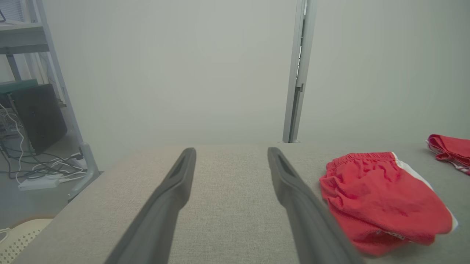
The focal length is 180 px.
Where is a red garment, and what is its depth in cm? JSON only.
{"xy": [389, 210], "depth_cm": 20.6}
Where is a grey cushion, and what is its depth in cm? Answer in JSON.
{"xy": [232, 230], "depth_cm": 25.1}
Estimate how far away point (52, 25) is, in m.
0.67
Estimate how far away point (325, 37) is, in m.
0.71
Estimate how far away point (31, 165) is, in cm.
112.3
